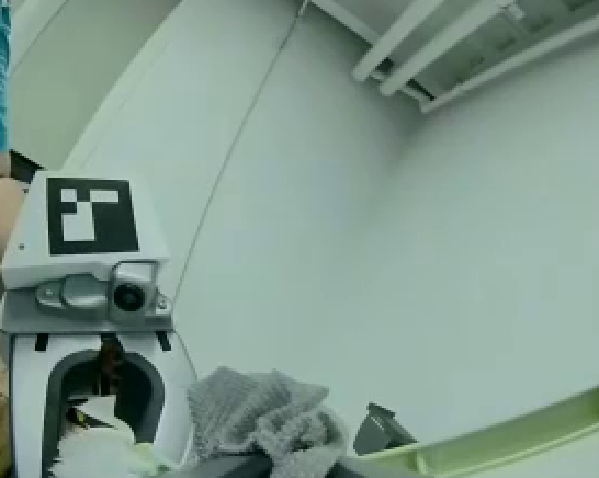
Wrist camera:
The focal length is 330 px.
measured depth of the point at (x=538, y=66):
4 feet.
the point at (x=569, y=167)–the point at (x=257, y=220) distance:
5 feet.
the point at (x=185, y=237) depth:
6 feet.
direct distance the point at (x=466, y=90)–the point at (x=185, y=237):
5 feet.
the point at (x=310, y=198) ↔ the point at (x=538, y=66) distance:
4 feet.
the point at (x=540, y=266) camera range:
2 feet.
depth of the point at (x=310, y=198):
6 feet.
